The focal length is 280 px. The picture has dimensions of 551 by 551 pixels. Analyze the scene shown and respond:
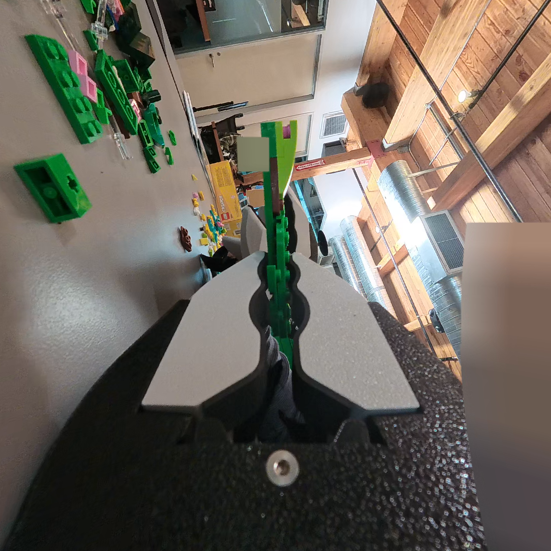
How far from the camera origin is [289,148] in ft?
0.40

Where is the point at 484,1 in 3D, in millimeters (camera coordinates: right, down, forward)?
(1924, -2526, 2523)

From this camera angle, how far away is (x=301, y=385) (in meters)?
0.07

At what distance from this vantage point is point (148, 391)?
6.7 cm

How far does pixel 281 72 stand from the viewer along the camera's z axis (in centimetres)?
406.8

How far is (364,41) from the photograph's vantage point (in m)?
3.90

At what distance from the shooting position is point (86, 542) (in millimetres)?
42

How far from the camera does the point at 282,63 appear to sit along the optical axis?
3949mm

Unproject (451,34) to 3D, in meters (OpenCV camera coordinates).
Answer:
(1.762, -2.406, 2.741)

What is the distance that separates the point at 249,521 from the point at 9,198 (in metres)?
0.09

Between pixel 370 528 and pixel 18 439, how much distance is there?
0.217ft

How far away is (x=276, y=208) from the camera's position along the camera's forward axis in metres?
0.12

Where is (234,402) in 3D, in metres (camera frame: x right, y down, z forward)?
(-0.010, 0.031, 0.068)

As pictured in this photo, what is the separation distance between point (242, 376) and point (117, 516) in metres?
0.03

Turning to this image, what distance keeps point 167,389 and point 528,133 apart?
3513mm

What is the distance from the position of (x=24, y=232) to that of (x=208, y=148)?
311.9cm

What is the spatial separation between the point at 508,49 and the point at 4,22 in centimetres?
378.3

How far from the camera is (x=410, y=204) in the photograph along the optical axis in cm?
314.0
